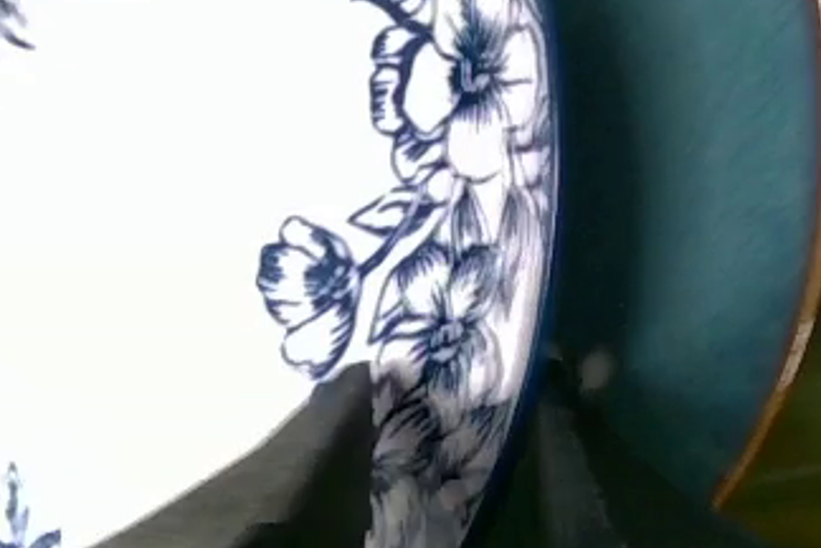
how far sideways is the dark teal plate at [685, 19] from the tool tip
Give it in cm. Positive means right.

+3.5

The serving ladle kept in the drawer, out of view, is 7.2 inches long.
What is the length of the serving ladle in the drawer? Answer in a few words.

7.2 inches

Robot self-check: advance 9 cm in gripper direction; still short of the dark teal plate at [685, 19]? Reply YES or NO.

NO

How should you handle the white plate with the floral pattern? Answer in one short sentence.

Grip it gently by its rim and keep it level, as it may be breakable.

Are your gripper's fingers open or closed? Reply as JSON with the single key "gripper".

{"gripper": "open"}

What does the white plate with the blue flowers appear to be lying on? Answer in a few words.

A dark teal plate with a brown rim

